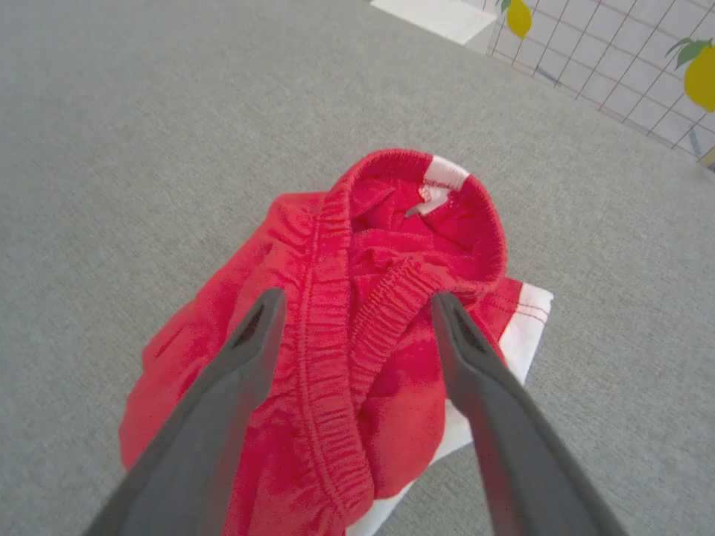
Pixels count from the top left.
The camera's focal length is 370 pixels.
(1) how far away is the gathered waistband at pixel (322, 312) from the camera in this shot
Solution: 0.130 m
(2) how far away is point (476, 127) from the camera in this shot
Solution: 0.252 m
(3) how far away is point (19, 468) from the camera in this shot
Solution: 0.161 m
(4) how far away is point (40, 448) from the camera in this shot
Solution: 0.164 m
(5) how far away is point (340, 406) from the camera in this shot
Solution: 0.121 m
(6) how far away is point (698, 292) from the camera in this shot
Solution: 0.205 m
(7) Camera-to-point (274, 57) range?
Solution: 0.277 m
